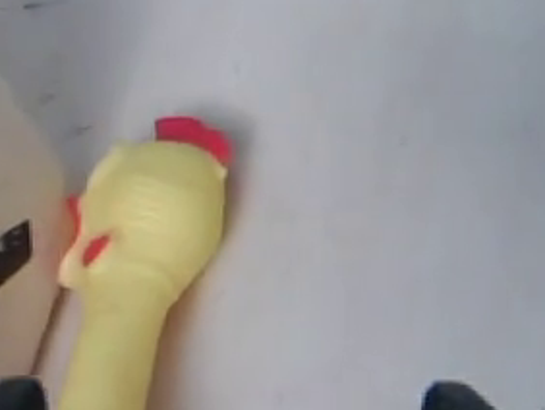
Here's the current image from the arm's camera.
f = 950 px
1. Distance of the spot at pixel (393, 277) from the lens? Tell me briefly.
Close to 12.2 inches.
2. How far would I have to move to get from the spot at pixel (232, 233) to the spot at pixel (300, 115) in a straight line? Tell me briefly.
Straight line: 2.1 inches.
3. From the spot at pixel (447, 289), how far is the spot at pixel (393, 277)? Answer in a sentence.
It comes to 0.7 inches.
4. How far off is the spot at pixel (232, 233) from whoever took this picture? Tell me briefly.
Roughly 13.2 inches from the viewpoint.
